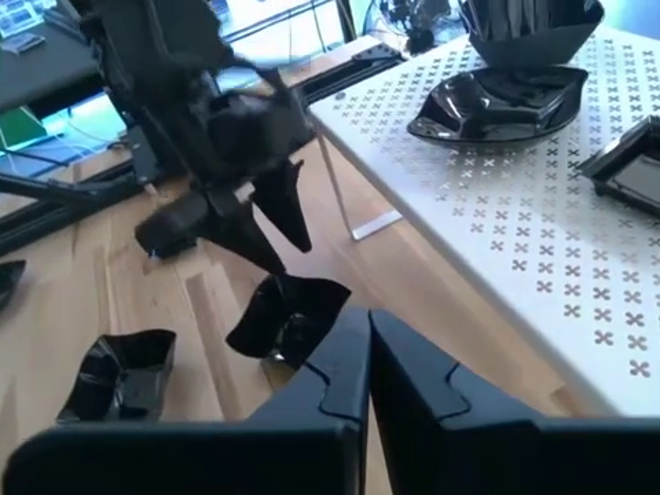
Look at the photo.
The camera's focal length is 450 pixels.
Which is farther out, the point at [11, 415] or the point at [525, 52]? point at [11, 415]
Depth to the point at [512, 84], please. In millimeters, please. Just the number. 271
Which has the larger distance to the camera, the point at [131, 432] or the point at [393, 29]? point at [393, 29]
